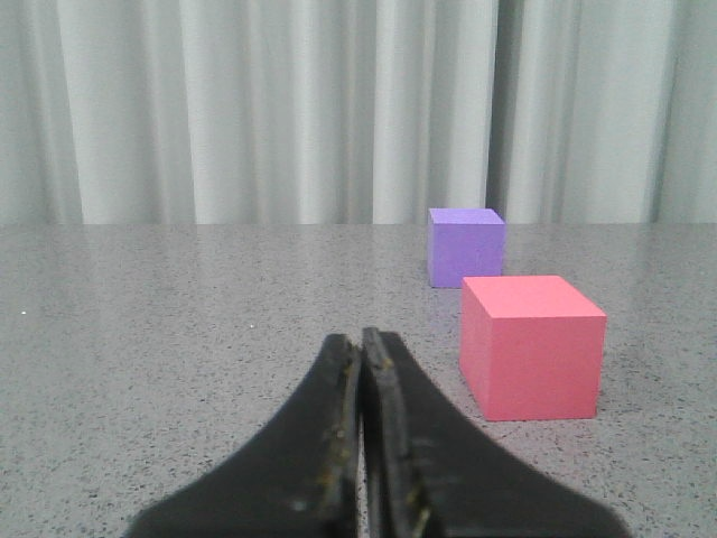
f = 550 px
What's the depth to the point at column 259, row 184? ~75.5cm.
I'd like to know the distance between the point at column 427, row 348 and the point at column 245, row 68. ~48.5cm.
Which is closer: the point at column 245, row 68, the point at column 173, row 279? The point at column 173, row 279.
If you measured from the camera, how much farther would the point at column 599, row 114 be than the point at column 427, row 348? ~32.4cm.
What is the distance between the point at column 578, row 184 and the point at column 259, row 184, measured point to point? ~43.1cm.
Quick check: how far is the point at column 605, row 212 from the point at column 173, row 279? ~55.1cm.
